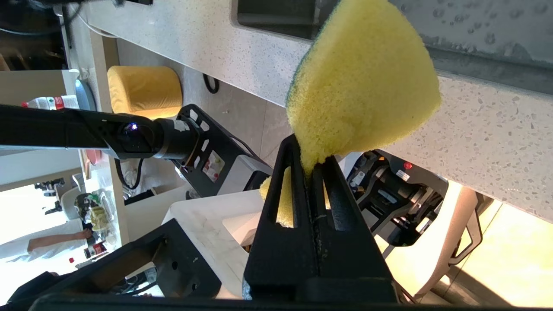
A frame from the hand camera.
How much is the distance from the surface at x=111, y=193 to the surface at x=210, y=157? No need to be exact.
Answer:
103cm
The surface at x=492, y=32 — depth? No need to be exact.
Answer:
41cm
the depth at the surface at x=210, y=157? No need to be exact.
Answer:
60cm
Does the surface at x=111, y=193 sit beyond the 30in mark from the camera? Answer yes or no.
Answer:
Yes
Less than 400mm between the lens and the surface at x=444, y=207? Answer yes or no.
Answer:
No
